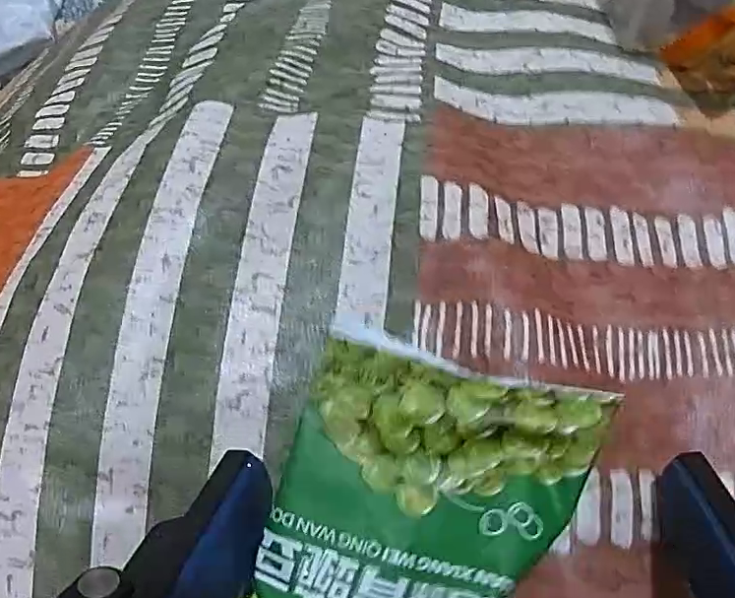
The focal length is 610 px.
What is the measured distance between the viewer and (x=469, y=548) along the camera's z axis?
0.094 m

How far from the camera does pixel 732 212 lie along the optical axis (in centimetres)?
14.1

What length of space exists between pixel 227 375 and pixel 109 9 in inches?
8.09

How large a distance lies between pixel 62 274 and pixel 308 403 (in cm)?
7.5

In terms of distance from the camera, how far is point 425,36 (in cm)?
18.8

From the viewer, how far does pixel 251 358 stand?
129 millimetres

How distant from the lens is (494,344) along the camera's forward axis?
128 mm

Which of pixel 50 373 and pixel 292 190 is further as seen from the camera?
pixel 292 190

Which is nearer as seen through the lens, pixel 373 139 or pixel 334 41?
pixel 373 139

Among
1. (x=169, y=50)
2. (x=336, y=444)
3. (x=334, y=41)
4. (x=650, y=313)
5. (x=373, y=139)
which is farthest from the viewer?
(x=169, y=50)

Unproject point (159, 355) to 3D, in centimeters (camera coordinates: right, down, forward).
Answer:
(-4.6, 1.2, 12.7)

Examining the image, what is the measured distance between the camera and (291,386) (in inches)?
4.96

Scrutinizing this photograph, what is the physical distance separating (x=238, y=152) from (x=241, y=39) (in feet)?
0.195

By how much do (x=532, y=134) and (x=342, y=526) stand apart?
0.118 m

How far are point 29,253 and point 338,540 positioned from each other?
0.112m

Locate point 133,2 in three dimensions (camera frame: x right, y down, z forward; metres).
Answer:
(-0.105, -0.125, 0.225)

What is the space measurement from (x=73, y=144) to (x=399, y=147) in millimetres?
116

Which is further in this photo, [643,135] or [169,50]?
[169,50]

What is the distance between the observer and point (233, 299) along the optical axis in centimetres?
13.4

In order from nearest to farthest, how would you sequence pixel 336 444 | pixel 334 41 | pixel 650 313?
pixel 336 444 → pixel 650 313 → pixel 334 41

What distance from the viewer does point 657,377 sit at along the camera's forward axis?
12.1 centimetres

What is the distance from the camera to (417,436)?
102 mm

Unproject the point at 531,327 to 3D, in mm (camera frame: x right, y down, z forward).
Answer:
(36, 6, 130)
